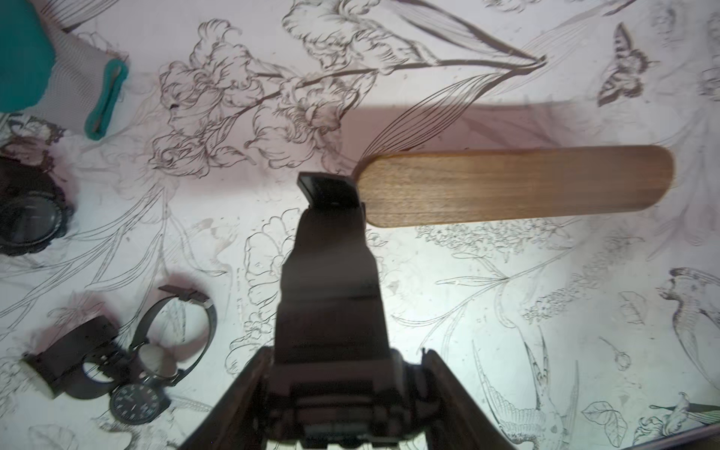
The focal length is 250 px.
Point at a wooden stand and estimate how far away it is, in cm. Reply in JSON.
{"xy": [514, 187], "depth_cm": 18.3}
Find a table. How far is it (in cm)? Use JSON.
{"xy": [506, 311], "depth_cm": 27.6}
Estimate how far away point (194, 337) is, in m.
0.237
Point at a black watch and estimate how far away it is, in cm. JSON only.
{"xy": [137, 402], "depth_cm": 22.0}
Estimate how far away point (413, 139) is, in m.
0.260
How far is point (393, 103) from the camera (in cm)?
25.6
